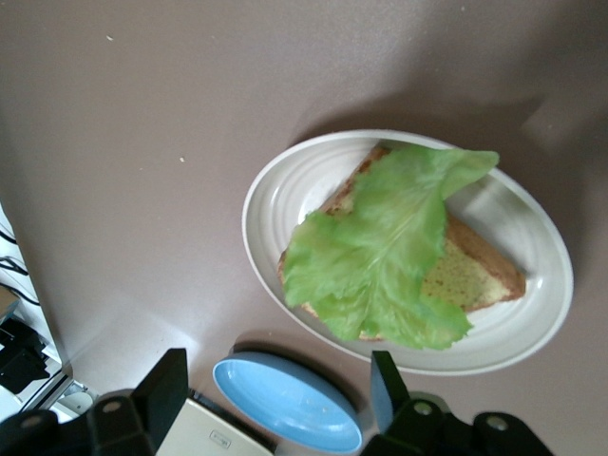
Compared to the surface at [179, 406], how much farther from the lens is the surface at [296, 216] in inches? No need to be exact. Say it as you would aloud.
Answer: Five inches.
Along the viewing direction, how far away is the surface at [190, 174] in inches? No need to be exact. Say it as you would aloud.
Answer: Eleven inches.
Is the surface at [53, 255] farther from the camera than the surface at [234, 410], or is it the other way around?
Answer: The surface at [234, 410].
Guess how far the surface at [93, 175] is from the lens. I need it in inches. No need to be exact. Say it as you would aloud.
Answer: Fourteen inches.
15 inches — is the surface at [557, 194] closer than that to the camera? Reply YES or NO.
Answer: YES.
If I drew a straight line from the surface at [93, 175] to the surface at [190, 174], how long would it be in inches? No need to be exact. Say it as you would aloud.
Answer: Five inches.
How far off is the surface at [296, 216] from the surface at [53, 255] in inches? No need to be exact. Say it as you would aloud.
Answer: Seventeen inches.
